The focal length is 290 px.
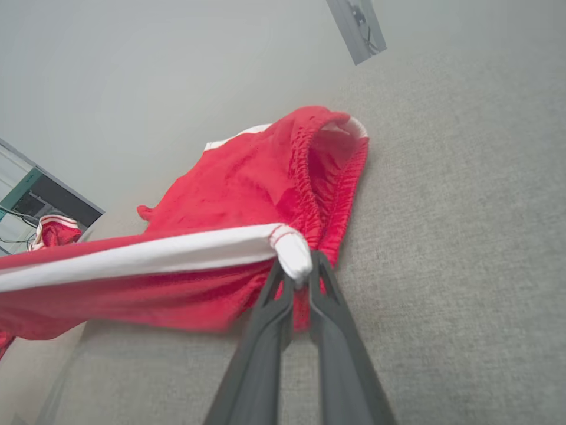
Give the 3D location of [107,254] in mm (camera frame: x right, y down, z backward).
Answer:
(-80, 19, -135)

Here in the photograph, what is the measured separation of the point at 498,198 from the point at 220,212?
0.631ft

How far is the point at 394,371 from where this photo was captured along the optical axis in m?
0.117

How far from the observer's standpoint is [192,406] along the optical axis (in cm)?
16.9

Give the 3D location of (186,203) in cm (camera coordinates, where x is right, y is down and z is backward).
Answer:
(-9.5, -0.8, -29.5)

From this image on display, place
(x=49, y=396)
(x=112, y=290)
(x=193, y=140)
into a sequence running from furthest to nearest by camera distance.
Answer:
(x=193, y=140)
(x=49, y=396)
(x=112, y=290)

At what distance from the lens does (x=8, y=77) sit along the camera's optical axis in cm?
77.1

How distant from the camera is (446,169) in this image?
0.166 metres

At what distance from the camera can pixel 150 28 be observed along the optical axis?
66.1 cm

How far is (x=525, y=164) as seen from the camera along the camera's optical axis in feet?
0.459

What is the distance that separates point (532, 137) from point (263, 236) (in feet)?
0.500

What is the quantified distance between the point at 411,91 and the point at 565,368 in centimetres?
21.9

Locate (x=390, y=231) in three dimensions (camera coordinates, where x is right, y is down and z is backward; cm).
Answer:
(6.0, 1.1, -16.1)

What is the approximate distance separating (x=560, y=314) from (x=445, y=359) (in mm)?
45

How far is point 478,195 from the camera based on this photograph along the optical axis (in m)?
0.144

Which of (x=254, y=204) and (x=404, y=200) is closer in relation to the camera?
(x=404, y=200)

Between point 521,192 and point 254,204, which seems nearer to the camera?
point 521,192

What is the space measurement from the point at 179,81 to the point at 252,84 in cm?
17.6

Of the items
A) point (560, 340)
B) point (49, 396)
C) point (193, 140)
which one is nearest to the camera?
point (560, 340)

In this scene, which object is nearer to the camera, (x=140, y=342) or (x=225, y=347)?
(x=225, y=347)

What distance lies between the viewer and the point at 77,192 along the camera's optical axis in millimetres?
1036

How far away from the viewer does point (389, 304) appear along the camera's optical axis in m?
0.136
